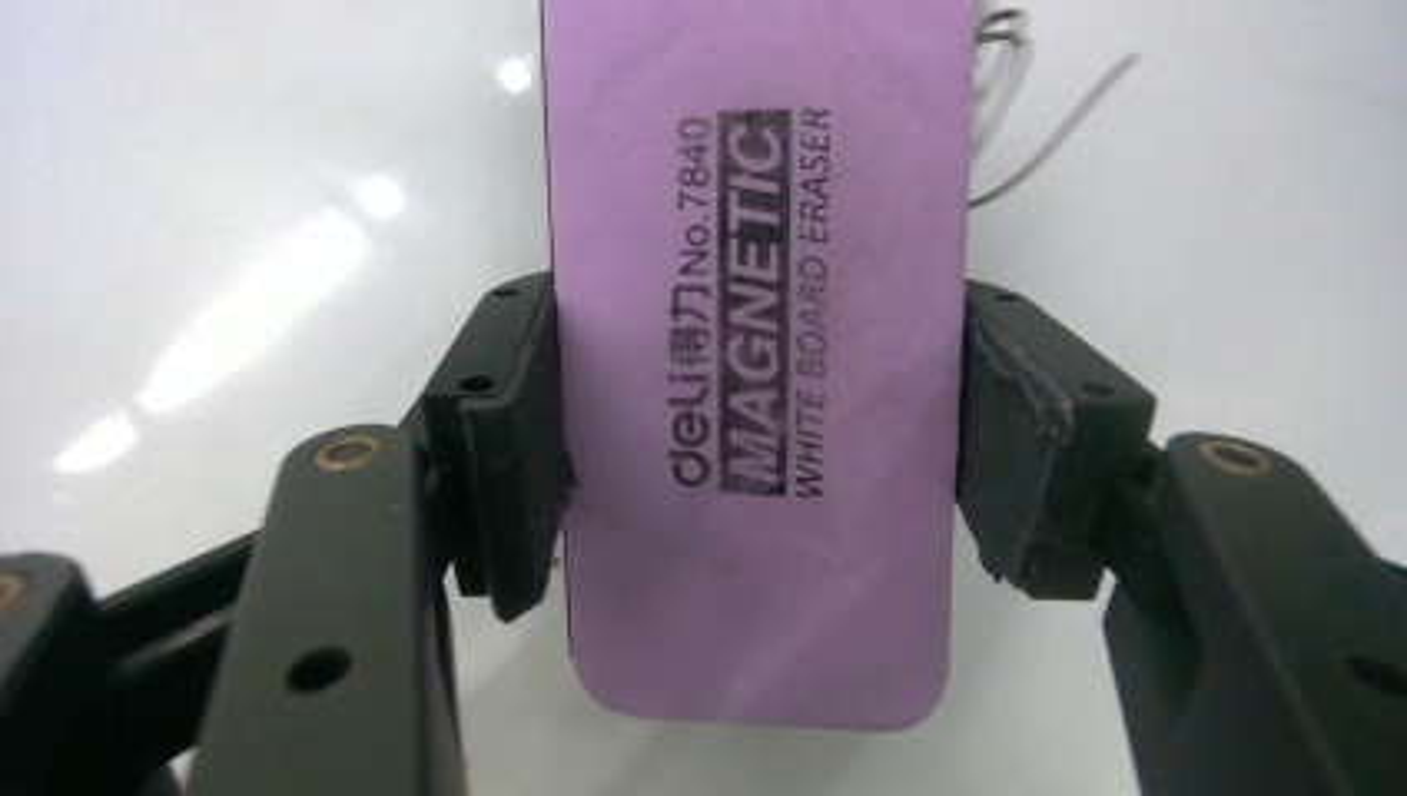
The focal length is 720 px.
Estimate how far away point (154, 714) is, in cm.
6.5
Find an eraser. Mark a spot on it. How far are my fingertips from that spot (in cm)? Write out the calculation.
Where the fingertips would meet: pixel (735, 367), depth ~ 10.8 cm
Eraser: pixel (758, 121), depth ~ 9.0 cm
Ahead = object depth - fingertip depth = 9.0 - 10.8 = -1.8 cm
Right of the fingertips ~ 0.2 cm
Down from the fingertips ~ -3.0 cm
Total distance = sqrt(ahead**2 + right**2 + down**2) = sqrt((-1.8)**2 + 0.2**2 + (-3.0)**2) = 3.5 cm
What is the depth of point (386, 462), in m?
0.073
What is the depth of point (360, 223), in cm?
15.5
